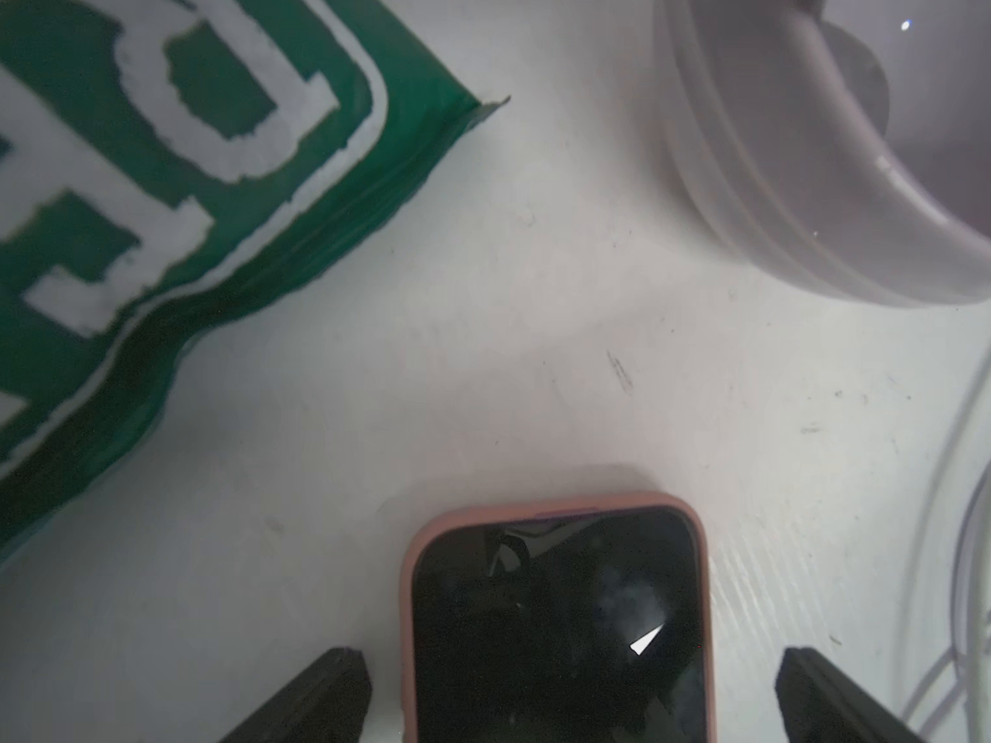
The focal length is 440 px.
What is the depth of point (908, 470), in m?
0.147
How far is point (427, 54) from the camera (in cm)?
8.6
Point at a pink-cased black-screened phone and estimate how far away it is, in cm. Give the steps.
Location: (557, 601)
Opposite edges: (401, 638), (711, 632)
Size in the image = √((711 - 401)² + (638 - 632)²) = 310 px
Real size ≈ 7.4 cm
Distance from the camera = focal length × real size / size in the image = 440 × 7.4 / 310 = 10.5 cm
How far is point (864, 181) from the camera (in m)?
0.067
